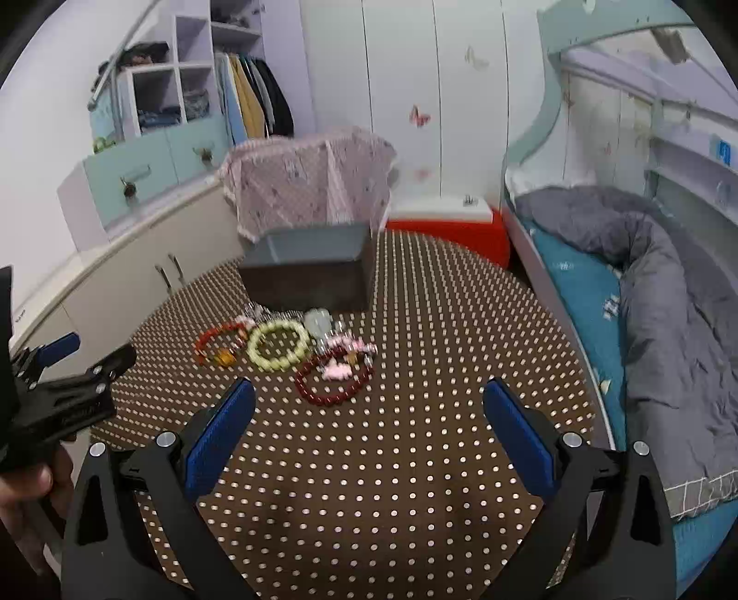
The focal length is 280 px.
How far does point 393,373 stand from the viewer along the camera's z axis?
0.242m

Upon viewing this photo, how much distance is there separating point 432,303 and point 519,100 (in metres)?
1.595

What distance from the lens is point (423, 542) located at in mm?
125

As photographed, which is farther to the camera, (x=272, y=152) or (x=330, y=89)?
(x=330, y=89)

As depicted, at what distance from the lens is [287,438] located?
19.8 cm

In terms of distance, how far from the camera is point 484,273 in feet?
1.152

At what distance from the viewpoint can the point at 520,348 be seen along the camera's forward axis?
0.244 m

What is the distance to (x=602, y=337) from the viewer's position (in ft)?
1.832

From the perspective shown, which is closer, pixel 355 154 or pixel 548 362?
pixel 548 362

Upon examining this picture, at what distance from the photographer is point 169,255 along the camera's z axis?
76.6 cm

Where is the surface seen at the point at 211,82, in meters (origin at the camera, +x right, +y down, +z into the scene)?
(-0.715, -0.999, 0.866)

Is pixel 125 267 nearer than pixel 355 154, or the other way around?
pixel 125 267

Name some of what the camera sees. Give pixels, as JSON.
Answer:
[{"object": "bed", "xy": [645, 300]}]

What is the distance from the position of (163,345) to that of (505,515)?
15.65 inches

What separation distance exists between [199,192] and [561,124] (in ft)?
6.145

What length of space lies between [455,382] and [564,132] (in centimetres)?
176.9

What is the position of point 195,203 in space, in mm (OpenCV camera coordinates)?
(-624, -354, 853)

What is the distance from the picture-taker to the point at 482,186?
4.974ft
